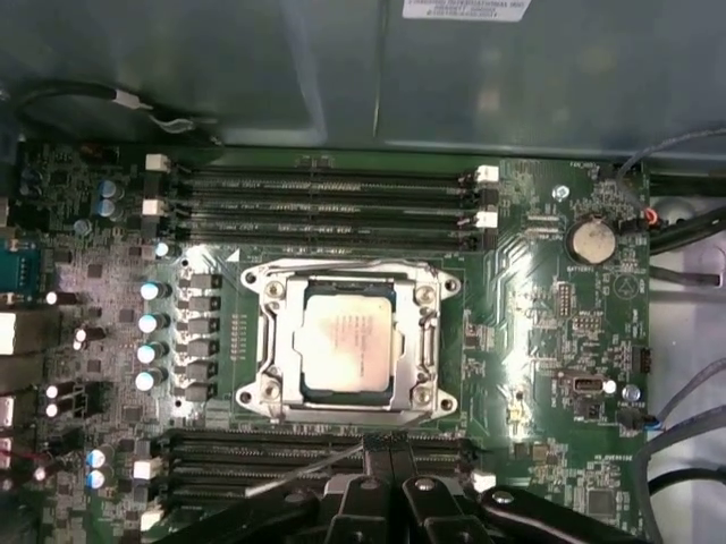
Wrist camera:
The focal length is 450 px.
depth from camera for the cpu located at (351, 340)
Roughly 20.3 cm.
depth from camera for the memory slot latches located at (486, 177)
Roughly 19.7 cm.
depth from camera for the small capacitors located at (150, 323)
Roughly 20.3 cm.
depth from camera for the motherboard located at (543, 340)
Roughly 21.3 cm.
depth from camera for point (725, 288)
Roughly 22.8 cm.
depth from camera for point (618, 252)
Roughly 21.5 cm.
